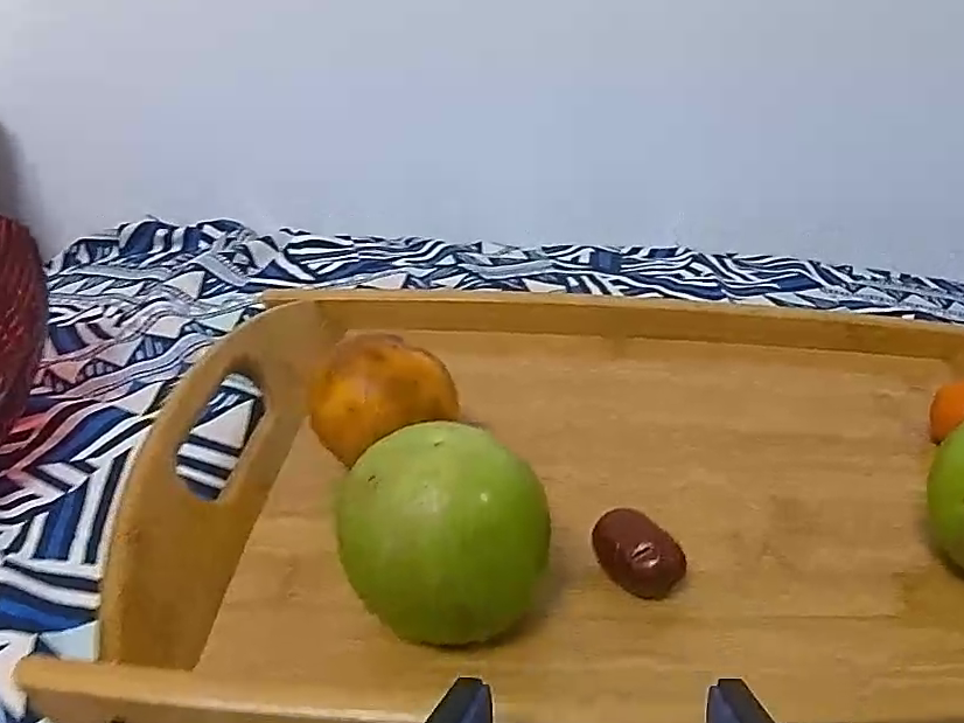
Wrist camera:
Input: What distance separates the wooden tray from the camera?
Output: 33.1 cm
Input: How wide should I open the fingers to get around the red date?
Output: 2.1 cm
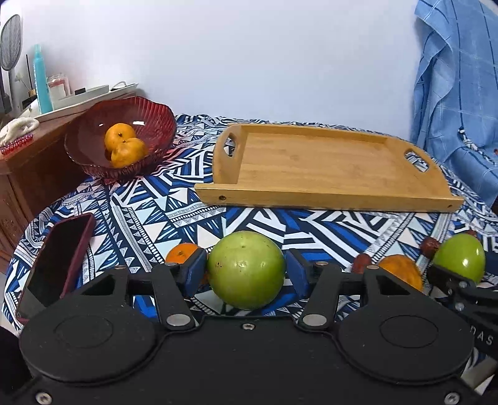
Input: What distance separates the dark red phone from the camera?
Output: 18.5 cm
Input: How wide should I open the fingers to get around the dull green apple?
Output: 5.1 cm
